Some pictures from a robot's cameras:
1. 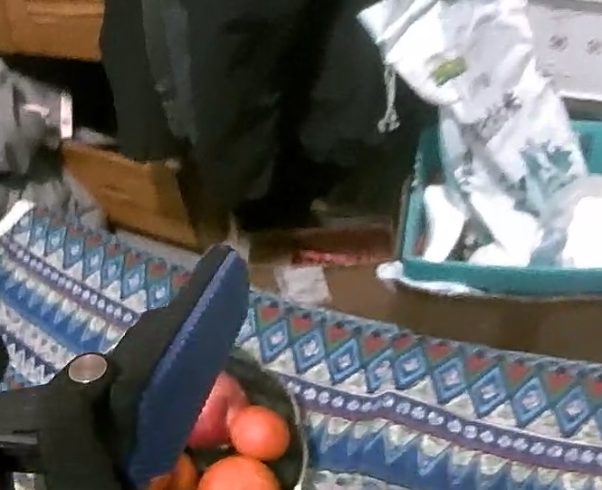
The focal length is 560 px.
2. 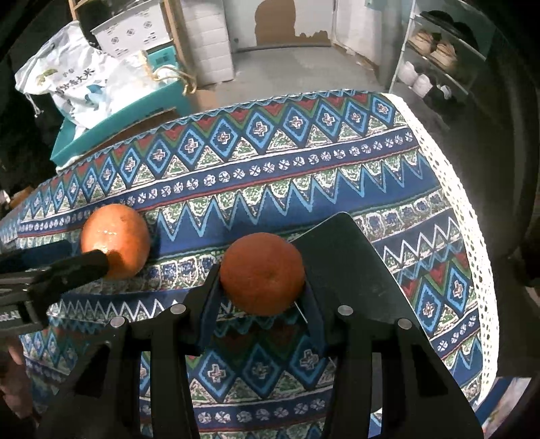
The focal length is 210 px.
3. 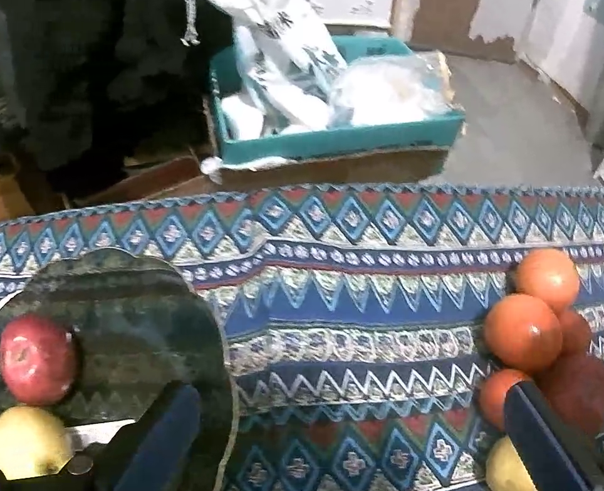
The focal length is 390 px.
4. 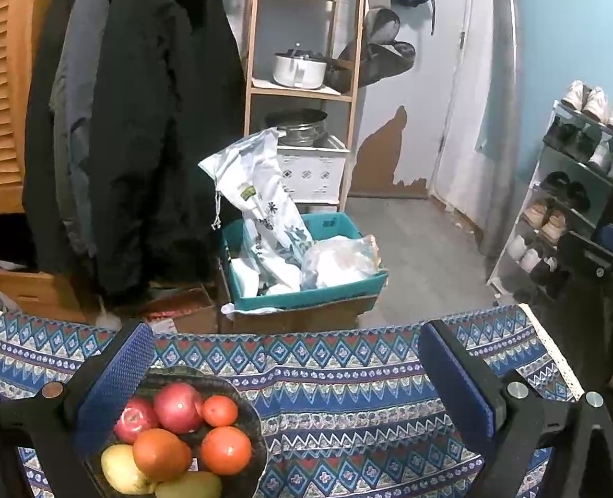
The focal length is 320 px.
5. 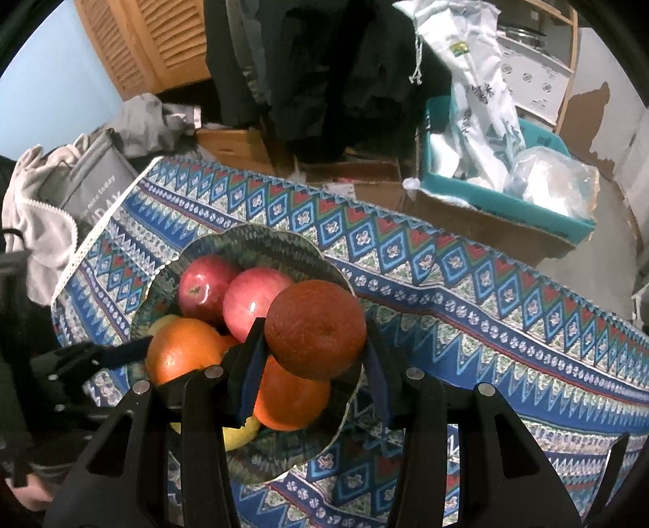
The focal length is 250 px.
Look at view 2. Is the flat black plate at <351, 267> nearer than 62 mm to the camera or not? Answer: No.
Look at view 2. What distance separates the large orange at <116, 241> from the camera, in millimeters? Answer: About 132 mm.
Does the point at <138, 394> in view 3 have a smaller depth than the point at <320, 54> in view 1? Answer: Yes.
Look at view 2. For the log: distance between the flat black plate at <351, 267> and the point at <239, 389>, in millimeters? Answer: About 128 mm.
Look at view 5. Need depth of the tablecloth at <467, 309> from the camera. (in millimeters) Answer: About 191 mm.
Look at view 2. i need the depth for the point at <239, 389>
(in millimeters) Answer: About 118 mm.
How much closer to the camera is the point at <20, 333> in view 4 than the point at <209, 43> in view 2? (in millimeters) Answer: 296 mm.
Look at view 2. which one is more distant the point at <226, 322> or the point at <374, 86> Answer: The point at <374, 86>.
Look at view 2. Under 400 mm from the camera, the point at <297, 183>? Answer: Yes.
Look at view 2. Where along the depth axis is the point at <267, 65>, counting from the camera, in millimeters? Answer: About 988 mm.
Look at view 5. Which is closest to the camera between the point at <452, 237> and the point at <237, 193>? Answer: The point at <452, 237>.
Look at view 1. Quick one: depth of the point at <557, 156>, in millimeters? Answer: About 663 mm.
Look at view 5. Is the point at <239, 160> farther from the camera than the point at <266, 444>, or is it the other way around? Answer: The point at <239, 160>.
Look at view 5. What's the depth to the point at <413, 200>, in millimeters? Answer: About 384 mm.
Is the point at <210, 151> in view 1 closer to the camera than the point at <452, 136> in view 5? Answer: No.
